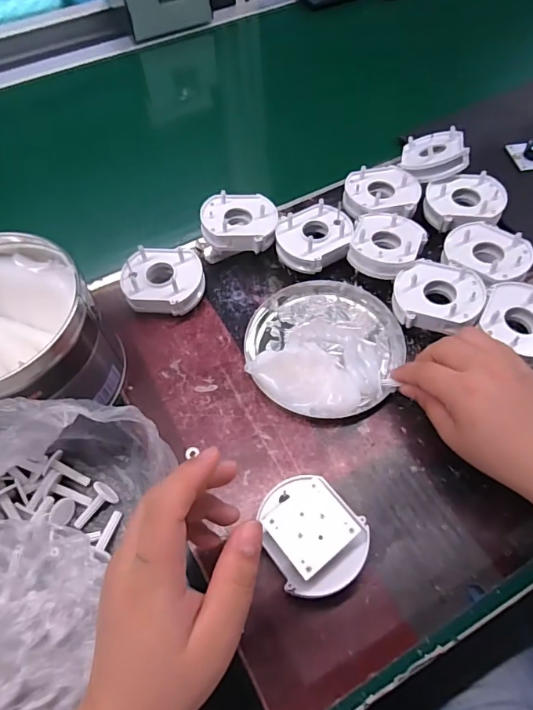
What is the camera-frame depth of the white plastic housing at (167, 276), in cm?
41.2
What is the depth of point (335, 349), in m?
0.366
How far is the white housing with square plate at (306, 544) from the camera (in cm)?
29.6
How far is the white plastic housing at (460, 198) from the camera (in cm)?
43.6
